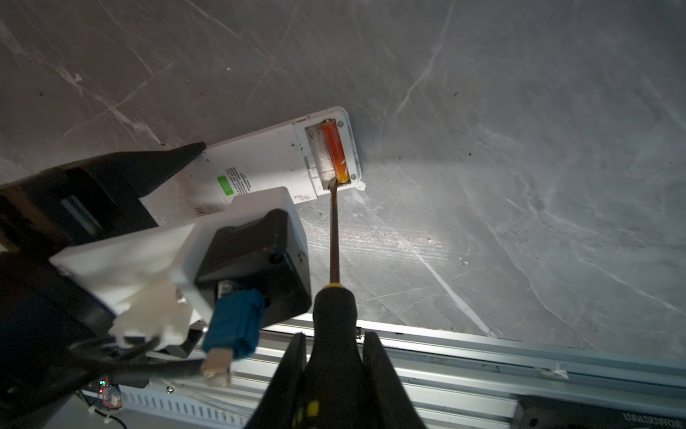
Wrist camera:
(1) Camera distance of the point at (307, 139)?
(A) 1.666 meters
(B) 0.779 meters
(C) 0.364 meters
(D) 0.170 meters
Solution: D
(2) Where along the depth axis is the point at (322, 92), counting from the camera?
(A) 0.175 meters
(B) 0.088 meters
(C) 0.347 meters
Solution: A
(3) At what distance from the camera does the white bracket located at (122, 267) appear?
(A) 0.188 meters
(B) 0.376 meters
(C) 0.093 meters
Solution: C
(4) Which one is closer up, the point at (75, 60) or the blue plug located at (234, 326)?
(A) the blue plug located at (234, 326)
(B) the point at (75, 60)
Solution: A
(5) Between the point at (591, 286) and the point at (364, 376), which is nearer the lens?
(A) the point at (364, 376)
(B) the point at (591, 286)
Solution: A
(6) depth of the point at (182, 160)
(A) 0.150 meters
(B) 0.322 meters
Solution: A
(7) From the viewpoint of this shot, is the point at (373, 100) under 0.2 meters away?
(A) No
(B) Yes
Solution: B
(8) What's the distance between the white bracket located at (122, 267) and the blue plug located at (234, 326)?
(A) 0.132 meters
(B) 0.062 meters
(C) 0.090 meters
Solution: B
